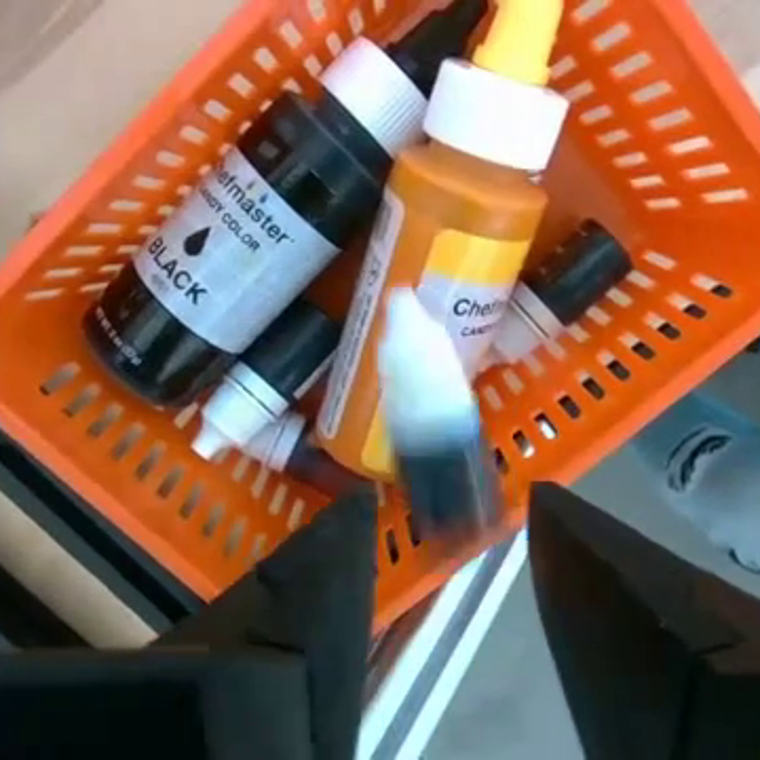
how far is the hand from the orange slotted plastic basket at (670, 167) at the finger tips
(in meters)
About 0.11 m

how far is the hand from the white cap at (497, 117) at the finger tips
(in meters)
About 0.08 m

how far is the hand from the small dark bottle at (281, 207) at the finger tips
(in meters)
About 0.08 m

